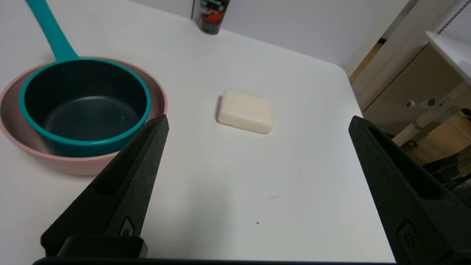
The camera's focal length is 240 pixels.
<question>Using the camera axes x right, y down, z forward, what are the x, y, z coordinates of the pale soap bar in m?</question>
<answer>(0.013, -0.032, 0.362)</answer>
